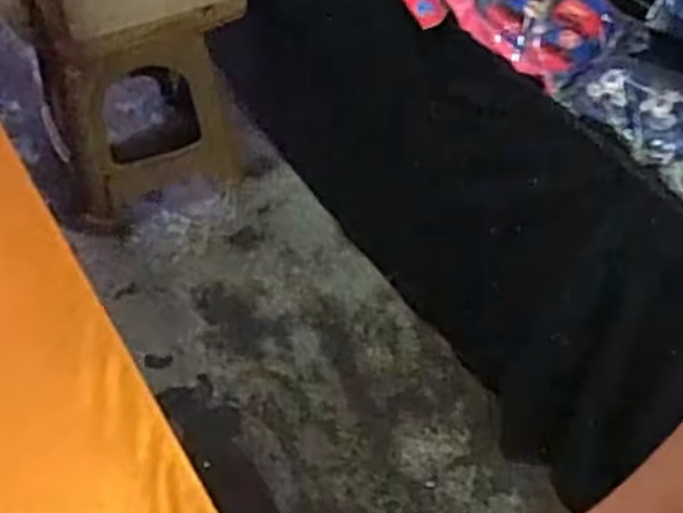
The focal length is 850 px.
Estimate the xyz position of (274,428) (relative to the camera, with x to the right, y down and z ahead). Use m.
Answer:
(-0.114, 0.300, 1.548)

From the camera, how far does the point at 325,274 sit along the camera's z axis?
70.20 inches

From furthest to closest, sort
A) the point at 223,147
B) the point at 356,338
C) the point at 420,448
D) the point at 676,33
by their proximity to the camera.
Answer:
the point at 223,147, the point at 356,338, the point at 420,448, the point at 676,33

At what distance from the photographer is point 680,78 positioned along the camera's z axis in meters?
1.061

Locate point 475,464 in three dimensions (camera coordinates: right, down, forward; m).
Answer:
(0.238, 0.364, 1.522)

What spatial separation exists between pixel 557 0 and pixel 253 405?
0.885m

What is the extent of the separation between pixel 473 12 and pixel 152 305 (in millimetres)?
882

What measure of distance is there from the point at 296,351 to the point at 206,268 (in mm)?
271

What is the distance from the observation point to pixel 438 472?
4.968 feet

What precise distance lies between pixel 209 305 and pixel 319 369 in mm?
263

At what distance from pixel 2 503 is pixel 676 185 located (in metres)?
0.805

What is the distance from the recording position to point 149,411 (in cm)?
81.6

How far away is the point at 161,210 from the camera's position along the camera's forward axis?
1.833 metres

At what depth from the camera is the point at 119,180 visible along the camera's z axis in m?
1.817

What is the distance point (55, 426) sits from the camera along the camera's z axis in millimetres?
849

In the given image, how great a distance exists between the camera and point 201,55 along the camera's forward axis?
170.4 cm

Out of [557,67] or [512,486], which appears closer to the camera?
[557,67]

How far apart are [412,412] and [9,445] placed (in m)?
0.876

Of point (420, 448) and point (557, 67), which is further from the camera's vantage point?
point (420, 448)

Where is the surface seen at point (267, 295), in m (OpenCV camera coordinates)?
(-0.146, 0.075, 1.744)

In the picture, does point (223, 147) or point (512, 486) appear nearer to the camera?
point (512, 486)

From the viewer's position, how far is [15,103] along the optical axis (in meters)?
2.046

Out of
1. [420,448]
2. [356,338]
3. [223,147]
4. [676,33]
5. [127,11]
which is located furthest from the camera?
[223,147]
